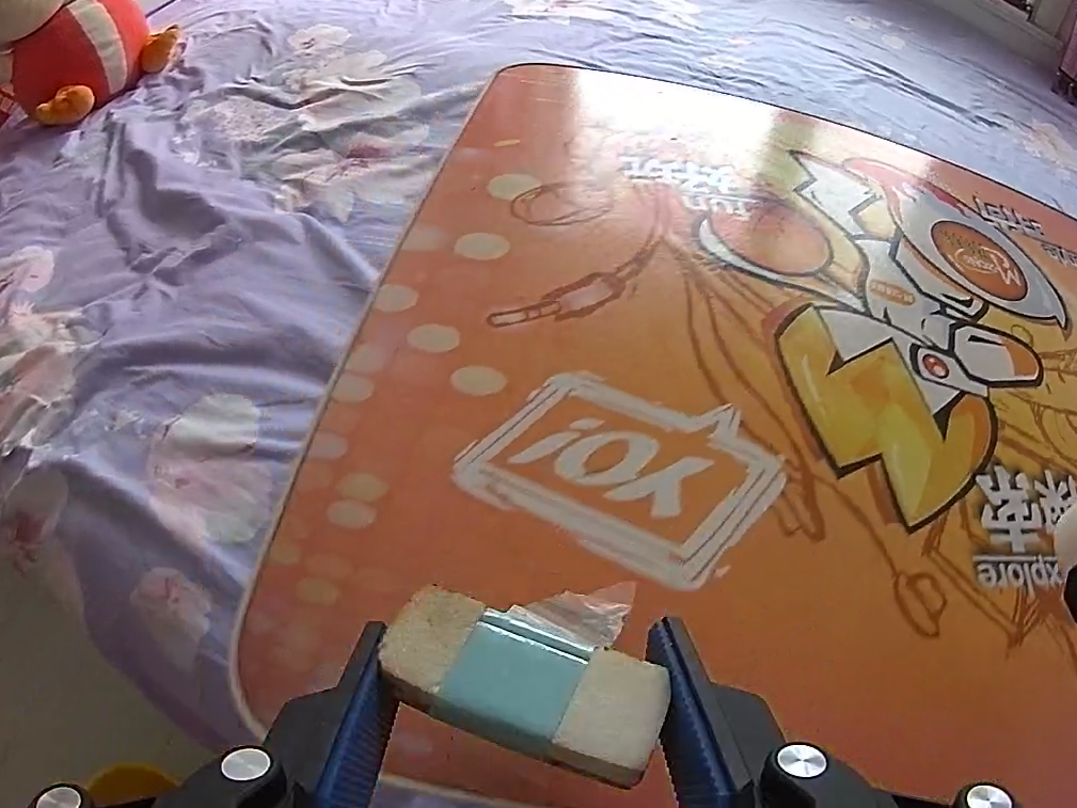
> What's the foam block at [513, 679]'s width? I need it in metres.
0.02 m
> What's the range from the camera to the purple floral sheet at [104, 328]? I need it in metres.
0.53 m
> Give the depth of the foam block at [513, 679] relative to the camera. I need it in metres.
0.10 m
